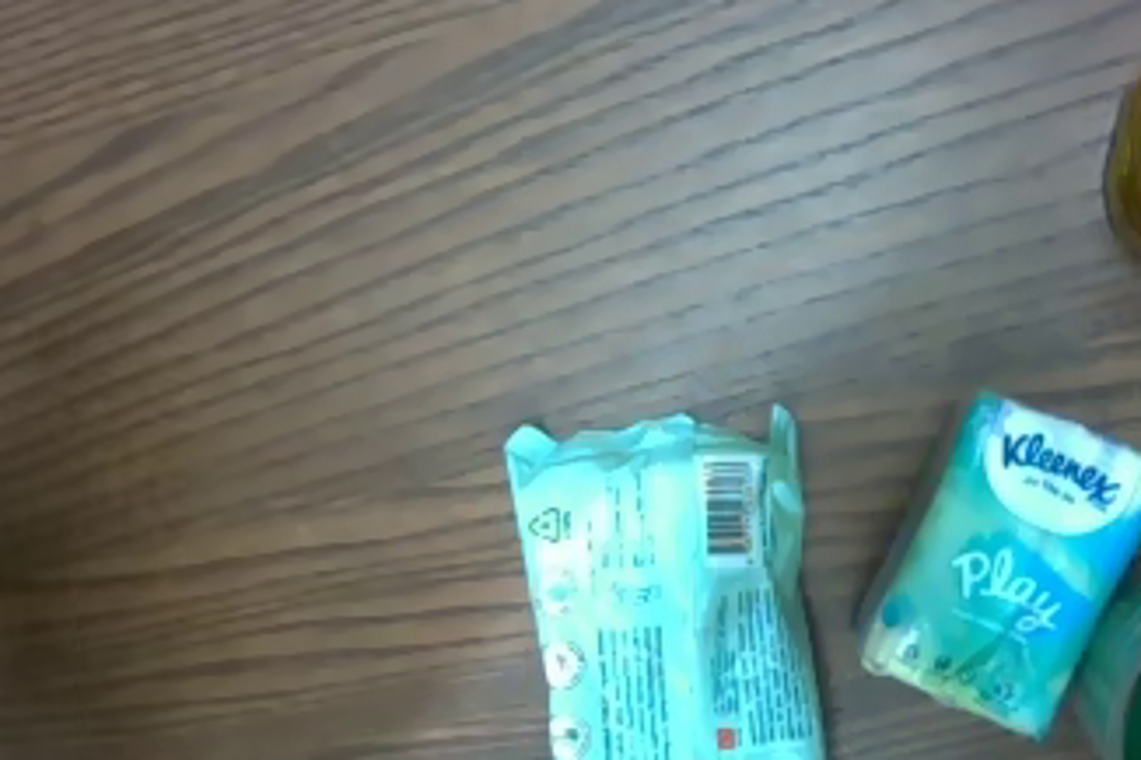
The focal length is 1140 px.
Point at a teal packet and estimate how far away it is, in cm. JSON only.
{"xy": [1041, 499], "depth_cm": 26.8}
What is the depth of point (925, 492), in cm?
28.0
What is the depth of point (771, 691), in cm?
29.0
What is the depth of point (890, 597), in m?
0.28
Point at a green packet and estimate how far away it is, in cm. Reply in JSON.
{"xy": [659, 502], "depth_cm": 29.3}
